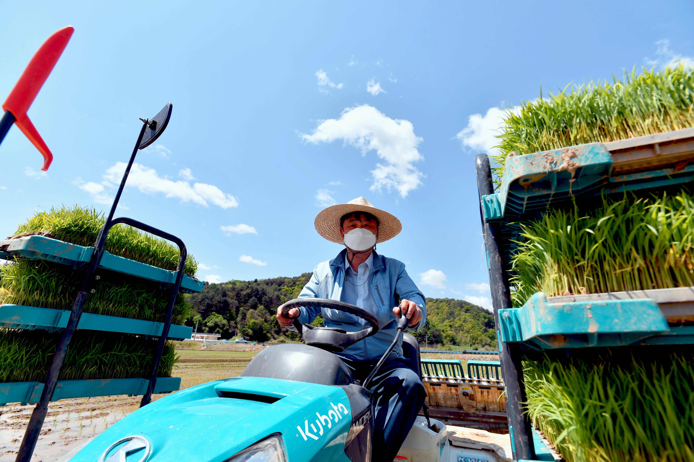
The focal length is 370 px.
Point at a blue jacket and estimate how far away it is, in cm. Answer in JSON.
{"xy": [382, 295], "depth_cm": 165.4}
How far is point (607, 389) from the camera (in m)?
0.747
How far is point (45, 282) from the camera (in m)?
1.458
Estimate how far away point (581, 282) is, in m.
0.769
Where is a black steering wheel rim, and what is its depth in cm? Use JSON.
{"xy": [327, 332], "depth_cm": 116.7}
